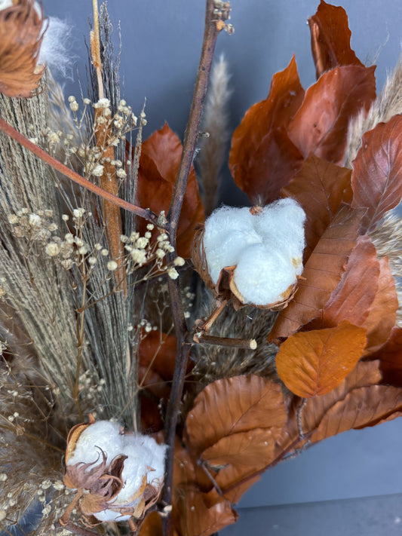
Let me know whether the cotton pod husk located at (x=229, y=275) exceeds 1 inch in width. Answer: yes
